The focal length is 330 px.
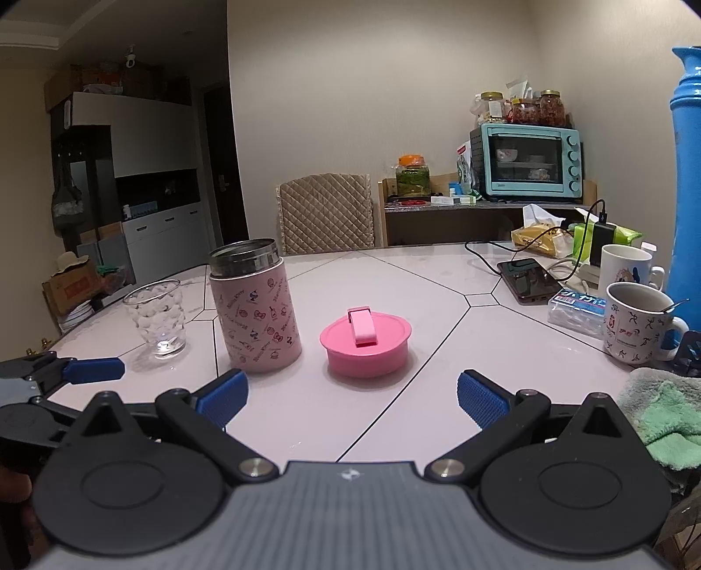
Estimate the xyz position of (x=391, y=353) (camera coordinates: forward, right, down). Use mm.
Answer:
(288, 36, 52)

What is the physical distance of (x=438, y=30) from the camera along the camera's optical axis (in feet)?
3.65

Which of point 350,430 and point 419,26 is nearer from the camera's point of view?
point 350,430

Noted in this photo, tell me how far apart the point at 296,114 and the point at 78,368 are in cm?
149.8

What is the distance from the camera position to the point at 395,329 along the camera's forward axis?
0.31 metres

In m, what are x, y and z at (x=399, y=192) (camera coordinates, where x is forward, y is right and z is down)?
(1.319, 0.200, -0.432)

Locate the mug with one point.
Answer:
[635,327]

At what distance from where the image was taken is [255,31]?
47.43 inches

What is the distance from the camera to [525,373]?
0.882 feet

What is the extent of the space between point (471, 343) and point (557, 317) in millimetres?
120

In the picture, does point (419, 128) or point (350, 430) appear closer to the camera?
point (350, 430)

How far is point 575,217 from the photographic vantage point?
1064 millimetres

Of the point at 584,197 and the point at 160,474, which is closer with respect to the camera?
the point at 160,474

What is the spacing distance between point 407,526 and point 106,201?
8.873 feet

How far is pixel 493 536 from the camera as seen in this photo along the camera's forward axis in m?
0.04

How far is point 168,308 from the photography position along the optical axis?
1.144 feet

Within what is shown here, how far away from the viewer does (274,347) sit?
32.0cm

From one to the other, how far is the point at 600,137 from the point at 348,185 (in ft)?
3.50
